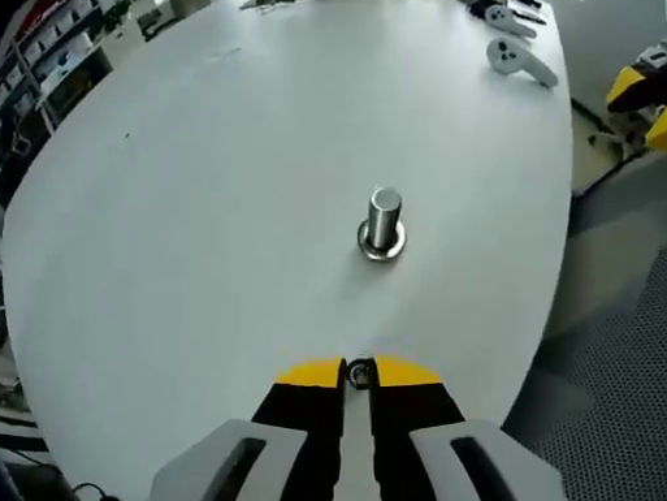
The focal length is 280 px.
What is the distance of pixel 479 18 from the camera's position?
42.5 cm

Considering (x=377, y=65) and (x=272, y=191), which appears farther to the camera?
(x=377, y=65)

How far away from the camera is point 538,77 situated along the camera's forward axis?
0.939ft

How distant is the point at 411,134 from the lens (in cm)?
26.3

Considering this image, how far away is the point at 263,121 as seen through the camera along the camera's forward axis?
11.51 inches

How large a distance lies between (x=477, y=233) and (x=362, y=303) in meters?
0.12

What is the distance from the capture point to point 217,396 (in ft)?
0.60

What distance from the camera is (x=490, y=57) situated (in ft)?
1.00

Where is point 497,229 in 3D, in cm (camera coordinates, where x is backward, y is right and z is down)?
(-21.2, 14.5, -1.7)

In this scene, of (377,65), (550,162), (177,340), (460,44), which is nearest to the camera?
(177,340)

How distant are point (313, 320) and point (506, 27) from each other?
716mm

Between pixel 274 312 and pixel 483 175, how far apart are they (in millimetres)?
230

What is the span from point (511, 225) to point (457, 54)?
33.0cm

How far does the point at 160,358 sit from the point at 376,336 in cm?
18.9

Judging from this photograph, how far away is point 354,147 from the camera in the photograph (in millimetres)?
261

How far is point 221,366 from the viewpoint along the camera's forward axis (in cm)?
19.2

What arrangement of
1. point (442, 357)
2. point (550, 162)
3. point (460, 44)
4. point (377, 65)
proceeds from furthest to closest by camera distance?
1. point (460, 44)
2. point (377, 65)
3. point (550, 162)
4. point (442, 357)

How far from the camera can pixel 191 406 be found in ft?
0.59

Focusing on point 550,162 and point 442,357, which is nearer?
point 442,357

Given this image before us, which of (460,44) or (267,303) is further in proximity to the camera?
(460,44)

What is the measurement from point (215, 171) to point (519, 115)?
38.4 centimetres

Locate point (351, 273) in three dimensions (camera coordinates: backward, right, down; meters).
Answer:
(-0.211, 0.014, 0.018)

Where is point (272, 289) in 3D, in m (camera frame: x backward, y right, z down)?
(-0.213, -0.048, 0.031)
